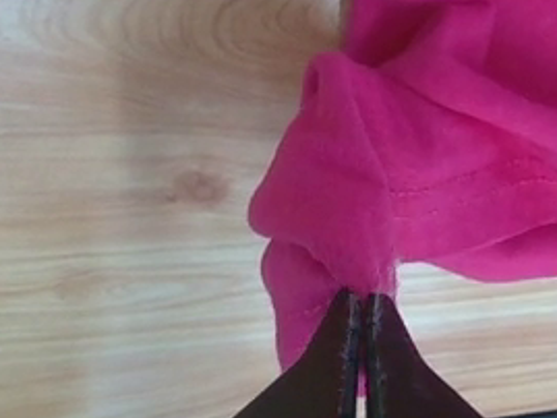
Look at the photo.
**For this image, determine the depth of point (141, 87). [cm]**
21.2

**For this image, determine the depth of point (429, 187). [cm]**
20.1

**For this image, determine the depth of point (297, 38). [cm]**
21.0

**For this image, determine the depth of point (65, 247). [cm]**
23.6

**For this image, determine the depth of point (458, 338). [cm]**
28.2

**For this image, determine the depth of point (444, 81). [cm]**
19.3

